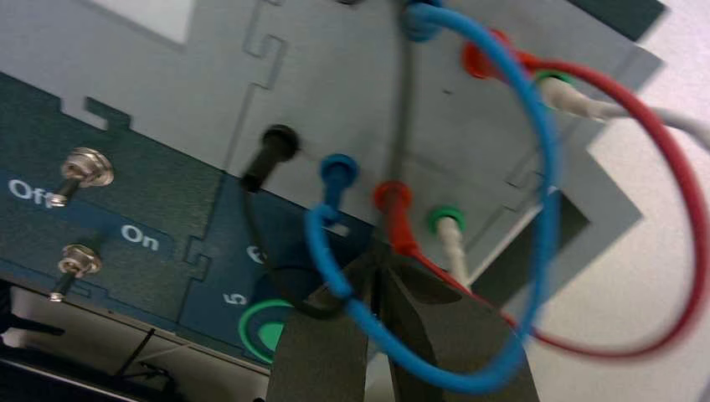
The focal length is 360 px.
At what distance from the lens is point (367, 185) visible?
0.134m

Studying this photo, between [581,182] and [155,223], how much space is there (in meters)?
0.169

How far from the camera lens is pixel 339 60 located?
11.3 cm

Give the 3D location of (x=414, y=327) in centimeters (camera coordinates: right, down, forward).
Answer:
(1.4, 3.1, 8.5)

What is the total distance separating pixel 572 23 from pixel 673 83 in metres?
0.041

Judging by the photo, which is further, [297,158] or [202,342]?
[202,342]

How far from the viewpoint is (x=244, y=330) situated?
5.96 inches

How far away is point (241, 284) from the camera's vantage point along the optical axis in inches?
6.52

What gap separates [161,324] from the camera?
0.187m

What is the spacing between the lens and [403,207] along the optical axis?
13.5cm

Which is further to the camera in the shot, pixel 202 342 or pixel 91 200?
pixel 202 342

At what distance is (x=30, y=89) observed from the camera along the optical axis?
0.415 ft

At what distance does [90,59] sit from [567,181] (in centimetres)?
17.1

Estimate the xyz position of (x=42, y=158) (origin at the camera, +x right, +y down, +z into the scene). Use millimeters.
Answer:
(-124, -16, 141)

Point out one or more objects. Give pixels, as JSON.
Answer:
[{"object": "looping blue wire", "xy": [548, 167]}]

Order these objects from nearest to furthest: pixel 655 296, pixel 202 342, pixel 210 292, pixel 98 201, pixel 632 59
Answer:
1. pixel 632 59
2. pixel 98 201
3. pixel 210 292
4. pixel 202 342
5. pixel 655 296

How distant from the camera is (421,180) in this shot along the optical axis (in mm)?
131

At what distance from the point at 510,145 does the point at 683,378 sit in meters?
0.297
